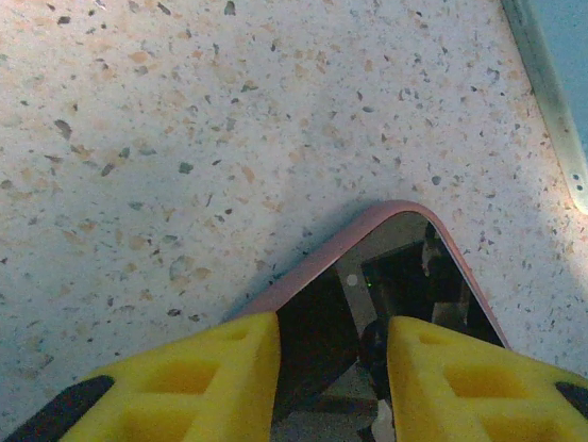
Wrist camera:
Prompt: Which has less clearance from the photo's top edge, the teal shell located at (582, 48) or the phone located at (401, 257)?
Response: the teal shell

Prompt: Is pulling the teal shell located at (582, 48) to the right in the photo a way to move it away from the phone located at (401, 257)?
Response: yes

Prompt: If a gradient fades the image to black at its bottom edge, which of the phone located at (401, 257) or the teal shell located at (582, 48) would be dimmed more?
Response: the phone

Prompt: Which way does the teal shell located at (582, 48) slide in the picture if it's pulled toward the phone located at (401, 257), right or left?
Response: left

